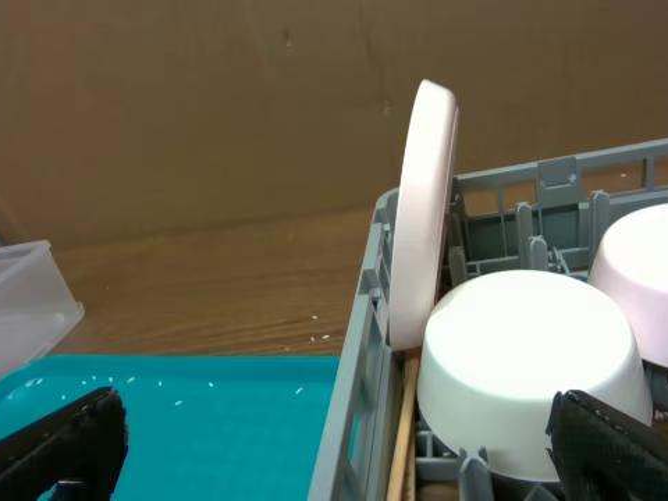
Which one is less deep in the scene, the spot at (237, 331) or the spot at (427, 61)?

The spot at (237, 331).

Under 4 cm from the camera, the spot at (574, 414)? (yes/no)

No.

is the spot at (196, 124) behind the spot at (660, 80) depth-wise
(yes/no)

Yes.

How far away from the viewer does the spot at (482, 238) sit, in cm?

40.9 cm.

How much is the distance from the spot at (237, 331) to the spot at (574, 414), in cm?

40.8 cm.

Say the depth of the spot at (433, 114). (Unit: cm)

24.3 cm.

